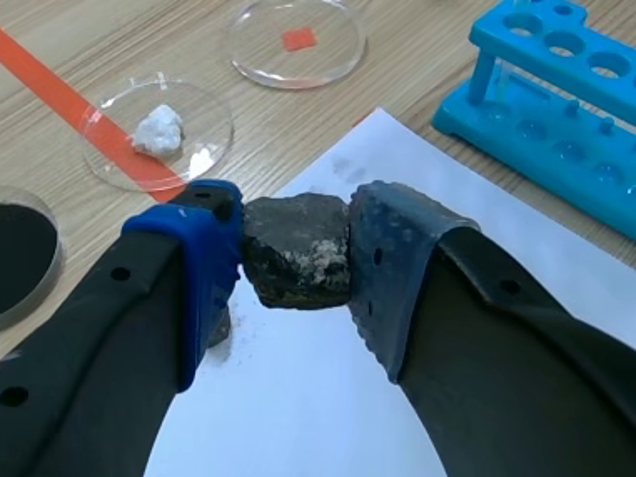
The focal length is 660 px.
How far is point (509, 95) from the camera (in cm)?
36.8
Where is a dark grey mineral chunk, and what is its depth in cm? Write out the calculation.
Position in the image: (294, 251)
Endpoints: (293, 197), (297, 307)
Size in the image = √((297 - 293)² + (307 - 197)²) = 110 px
True size ≈ 2.6 cm
Depth = focal length × true size / size in the image = 660 × 2.6 / 110 = 15.6 cm
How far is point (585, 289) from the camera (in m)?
0.307
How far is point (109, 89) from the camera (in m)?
0.418
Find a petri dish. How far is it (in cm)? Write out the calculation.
Position in the image: (294, 42)
Endpoints: (226, 41), (366, 41)
Size in the image = 366 - 226 = 140 px
True size ≈ 9.1 cm
Depth = focal length × true size / size in the image = 660 × 9.1 / 140 = 42.9 cm
